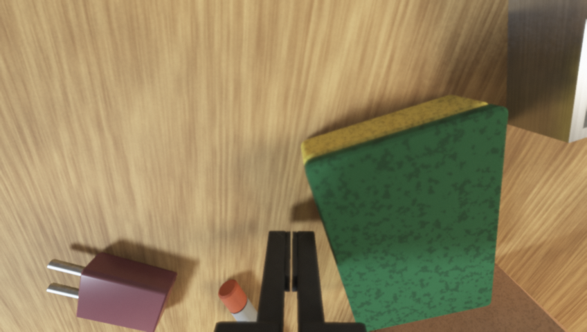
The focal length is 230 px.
[request] In this picture, how far from the camera is the plug seen at x=118, y=290? (Unit: cm) No need to be exact.
[reply] roughly 12 centimetres
[request] Let me check the distance from the spot at x=529, y=43 to the plug seen at x=118, y=290. (Unit: cm) No need to be exact.
[reply] roughly 20 centimetres
[request] i need the depth for the sponge seen at x=412, y=207
(Unit: cm) No need to be exact.
[reply] roughly 8 centimetres
[request] Distance of the spot at x=529, y=43 from the lens? (Unit: cm) No need to be exact.
[reply] roughly 8 centimetres
[request] Report the depth value at the spot at x=300, y=10. (Unit: cm) No need to be exact.
[reply] roughly 8 centimetres
